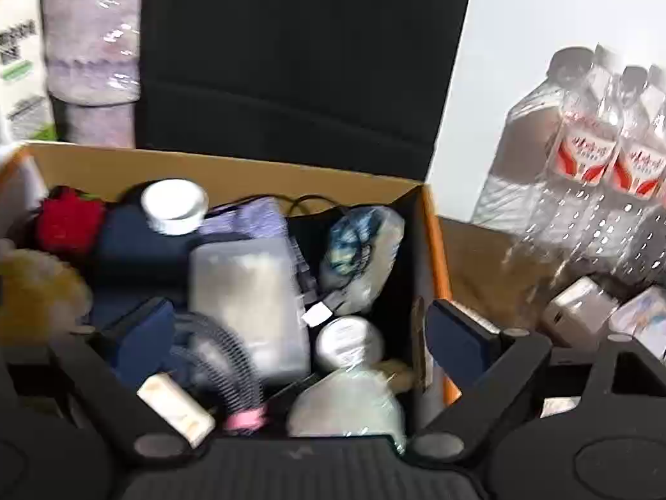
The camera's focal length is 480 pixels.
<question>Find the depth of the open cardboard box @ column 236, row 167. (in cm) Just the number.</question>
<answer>33.8</answer>
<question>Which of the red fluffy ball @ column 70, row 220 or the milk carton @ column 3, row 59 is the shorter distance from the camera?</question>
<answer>red fluffy ball</answer>
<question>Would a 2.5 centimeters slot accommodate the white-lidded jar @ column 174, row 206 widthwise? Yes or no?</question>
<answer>No</answer>
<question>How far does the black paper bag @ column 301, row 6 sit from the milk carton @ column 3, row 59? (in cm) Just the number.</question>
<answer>28.6</answer>
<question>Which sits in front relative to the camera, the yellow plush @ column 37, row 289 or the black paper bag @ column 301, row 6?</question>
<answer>yellow plush</answer>
